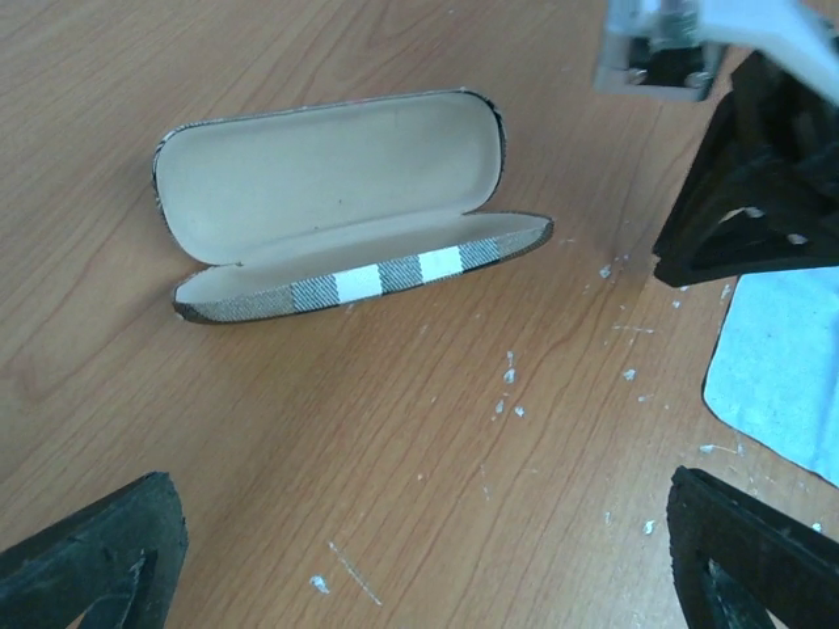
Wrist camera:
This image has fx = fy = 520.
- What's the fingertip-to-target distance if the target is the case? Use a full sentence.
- The gap between the jaw tips and the case is about 7.1 inches.
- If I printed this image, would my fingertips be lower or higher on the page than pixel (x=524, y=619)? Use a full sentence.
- In the image, the fingertips appear higher than pixel (x=524, y=619).
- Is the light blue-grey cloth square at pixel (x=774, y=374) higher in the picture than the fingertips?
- Yes.
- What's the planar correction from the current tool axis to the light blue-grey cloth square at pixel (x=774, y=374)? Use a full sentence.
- Aligning the claw with the light blue-grey cloth square at pixel (x=774, y=374) in the tool frame takes 7.0 inches right and 2.4 inches down.
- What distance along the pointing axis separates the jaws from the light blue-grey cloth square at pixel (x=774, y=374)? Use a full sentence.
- The forward offset of the light blue-grey cloth square at pixel (x=774, y=374) from the gripper's fingertips along the approach axis is 5.9 inches.
